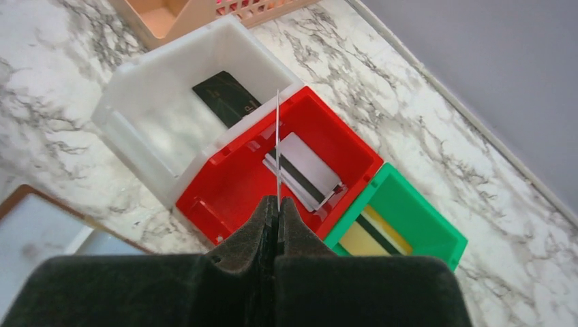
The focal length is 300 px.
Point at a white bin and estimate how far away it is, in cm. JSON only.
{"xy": [165, 133], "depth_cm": 33.5}
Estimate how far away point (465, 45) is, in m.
0.483
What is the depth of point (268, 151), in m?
0.356
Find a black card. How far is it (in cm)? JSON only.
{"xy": [221, 92], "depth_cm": 37.3}
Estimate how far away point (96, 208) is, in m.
0.286
